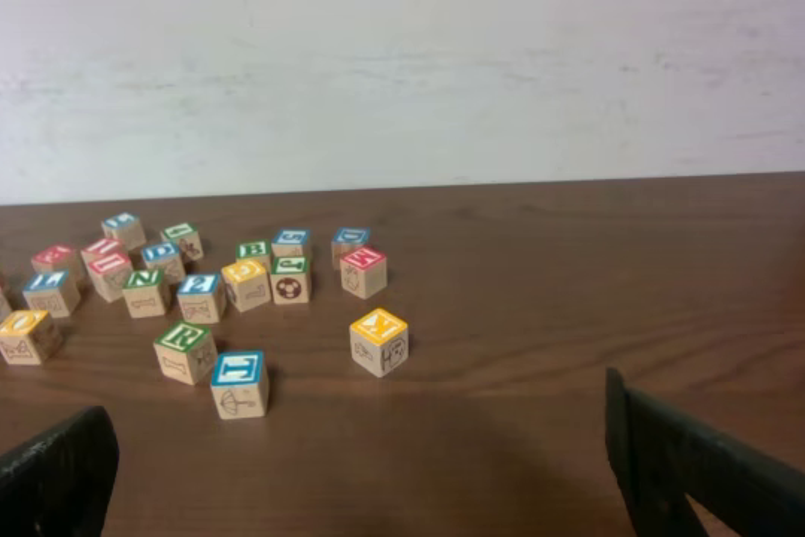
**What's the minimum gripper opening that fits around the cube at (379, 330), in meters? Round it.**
about 0.04 meters

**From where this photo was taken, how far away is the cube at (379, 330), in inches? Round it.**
about 13 inches

